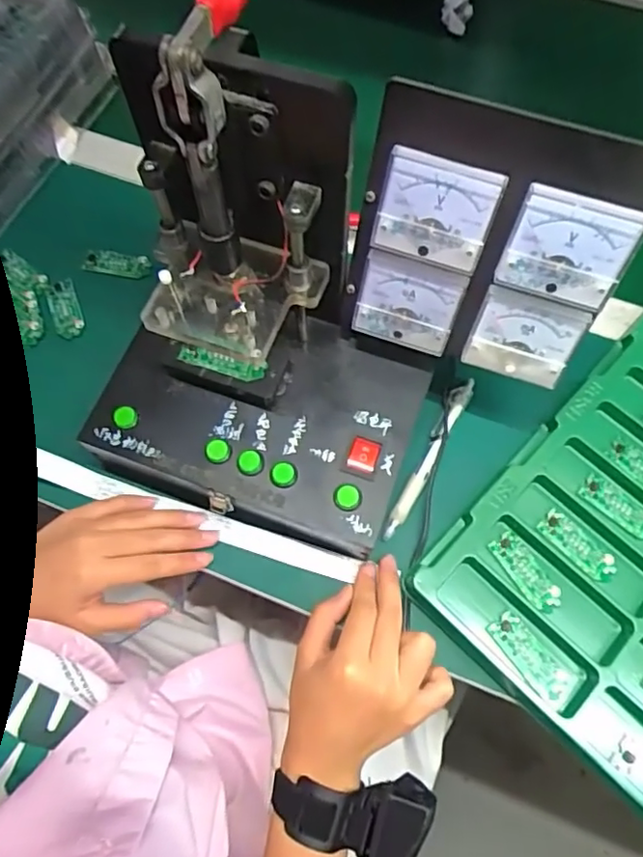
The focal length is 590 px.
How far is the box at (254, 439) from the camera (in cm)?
42.6
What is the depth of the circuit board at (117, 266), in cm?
52.2
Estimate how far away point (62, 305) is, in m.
0.502
